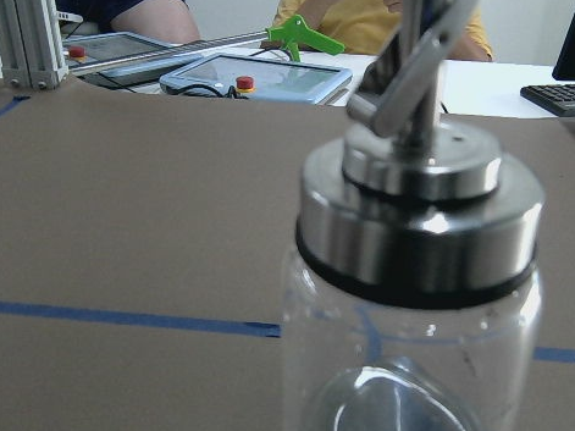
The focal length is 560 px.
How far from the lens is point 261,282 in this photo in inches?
14.14

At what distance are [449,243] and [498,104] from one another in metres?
0.984

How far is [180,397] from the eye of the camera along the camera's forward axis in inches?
10.95

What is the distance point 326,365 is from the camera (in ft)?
0.431

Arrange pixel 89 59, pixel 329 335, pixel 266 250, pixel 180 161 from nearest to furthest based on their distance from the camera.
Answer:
pixel 329 335
pixel 266 250
pixel 180 161
pixel 89 59

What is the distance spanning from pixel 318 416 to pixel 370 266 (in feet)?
0.175

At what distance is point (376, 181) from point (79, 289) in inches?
11.26

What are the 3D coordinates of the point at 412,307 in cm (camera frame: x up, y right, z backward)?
(-1.8, 2.5, -11.1)

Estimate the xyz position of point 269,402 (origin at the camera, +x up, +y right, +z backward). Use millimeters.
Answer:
(-90, -9, -275)

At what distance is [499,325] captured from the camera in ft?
0.426

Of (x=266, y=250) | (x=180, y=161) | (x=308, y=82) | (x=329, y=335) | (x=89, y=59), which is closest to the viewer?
(x=329, y=335)

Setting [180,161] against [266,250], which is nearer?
[266,250]

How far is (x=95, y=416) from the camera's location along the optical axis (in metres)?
0.267

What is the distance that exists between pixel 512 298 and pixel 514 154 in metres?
0.450

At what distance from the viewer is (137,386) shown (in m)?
0.284

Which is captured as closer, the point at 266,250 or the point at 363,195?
the point at 363,195

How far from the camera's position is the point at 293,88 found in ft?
3.186

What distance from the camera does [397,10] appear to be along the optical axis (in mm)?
1280

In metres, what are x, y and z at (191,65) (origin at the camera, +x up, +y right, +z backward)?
(0.281, -0.180, -1.068)

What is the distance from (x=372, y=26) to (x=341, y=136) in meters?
0.898

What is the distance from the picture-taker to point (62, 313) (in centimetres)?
33.3

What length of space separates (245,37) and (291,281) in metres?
1.005

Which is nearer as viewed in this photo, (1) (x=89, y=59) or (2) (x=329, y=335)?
(2) (x=329, y=335)
